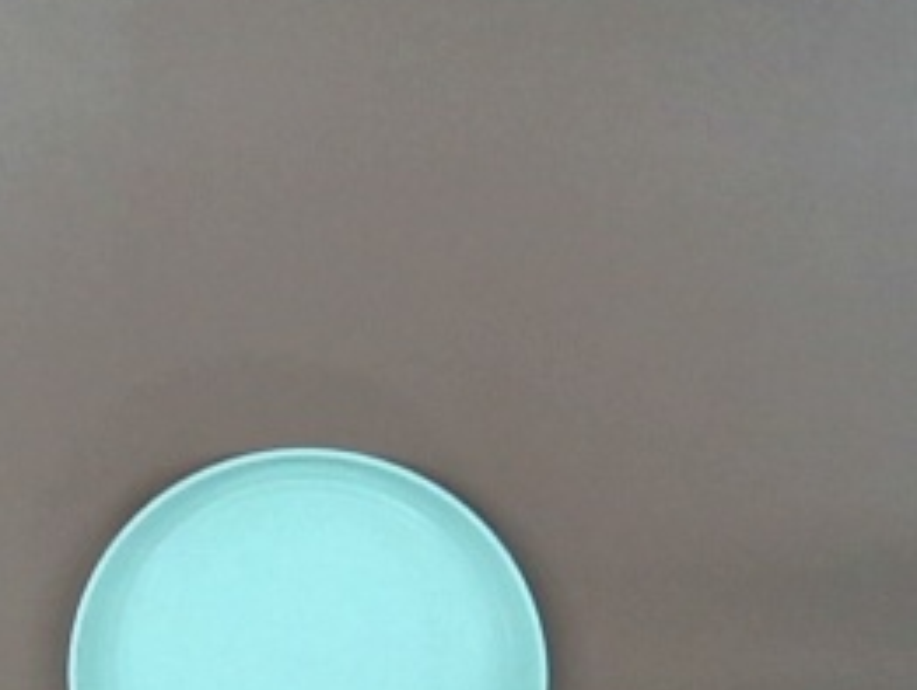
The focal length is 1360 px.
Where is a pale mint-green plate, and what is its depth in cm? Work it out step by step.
Location: (306, 660)
Edge pixels: (71, 677), (547, 677)
Size in the image = 547 - 71 = 476 px
True size ~ 19.9 cm
Depth = focal length * true size / size in the image = 1360 * 19.9 / 476 = 56.9 cm
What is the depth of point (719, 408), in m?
0.561
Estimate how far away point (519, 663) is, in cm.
56.4
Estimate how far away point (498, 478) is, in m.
0.570
